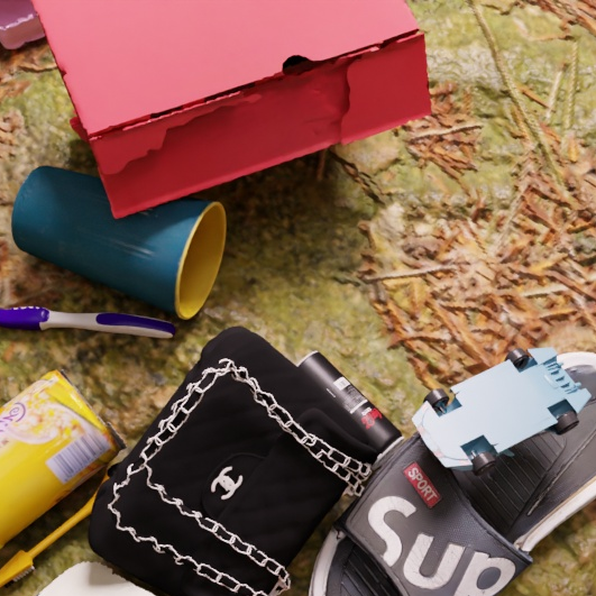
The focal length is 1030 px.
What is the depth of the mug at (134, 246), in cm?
66.8
